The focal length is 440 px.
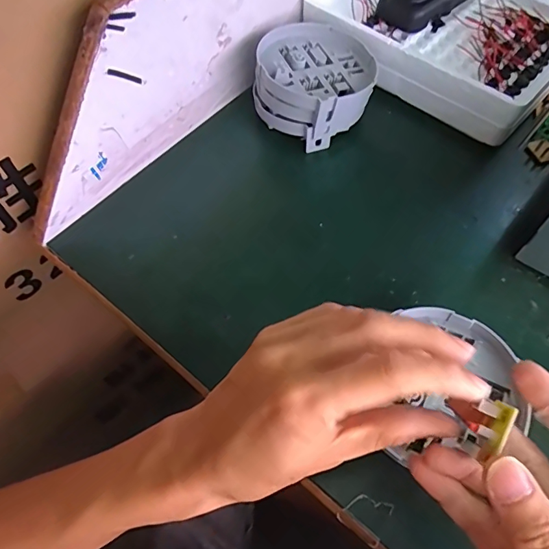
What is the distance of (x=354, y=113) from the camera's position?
39.5 cm

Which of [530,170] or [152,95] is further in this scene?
[530,170]

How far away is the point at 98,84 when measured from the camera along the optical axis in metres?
0.31

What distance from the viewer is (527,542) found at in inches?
6.71

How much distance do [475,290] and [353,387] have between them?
0.20 metres

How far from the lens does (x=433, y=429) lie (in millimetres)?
204

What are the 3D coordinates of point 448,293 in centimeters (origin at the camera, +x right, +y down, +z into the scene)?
(13.3, 1.5, 33.6)

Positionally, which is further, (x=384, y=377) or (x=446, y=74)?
(x=446, y=74)

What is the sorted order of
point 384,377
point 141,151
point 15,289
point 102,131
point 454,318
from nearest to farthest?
1. point 384,377
2. point 454,318
3. point 102,131
4. point 141,151
5. point 15,289

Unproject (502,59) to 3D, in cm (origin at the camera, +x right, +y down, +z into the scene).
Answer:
(20.5, -19.4, 39.7)

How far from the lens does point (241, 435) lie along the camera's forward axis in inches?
7.82

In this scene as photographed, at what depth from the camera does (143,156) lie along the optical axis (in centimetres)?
38.5

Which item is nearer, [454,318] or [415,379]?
[415,379]

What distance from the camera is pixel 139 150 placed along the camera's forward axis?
1.241 ft

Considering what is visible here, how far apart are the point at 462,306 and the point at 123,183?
297 millimetres

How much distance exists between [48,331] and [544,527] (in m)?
0.49

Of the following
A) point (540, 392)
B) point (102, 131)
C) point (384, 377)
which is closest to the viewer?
point (384, 377)

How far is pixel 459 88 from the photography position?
0.39 meters

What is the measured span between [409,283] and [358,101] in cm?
16.5

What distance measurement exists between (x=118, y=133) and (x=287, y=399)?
10.56 inches

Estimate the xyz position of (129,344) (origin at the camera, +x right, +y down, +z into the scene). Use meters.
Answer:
(-0.232, 0.113, 0.706)

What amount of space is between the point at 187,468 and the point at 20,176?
27.5 cm

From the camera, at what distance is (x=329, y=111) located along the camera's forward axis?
0.37 m
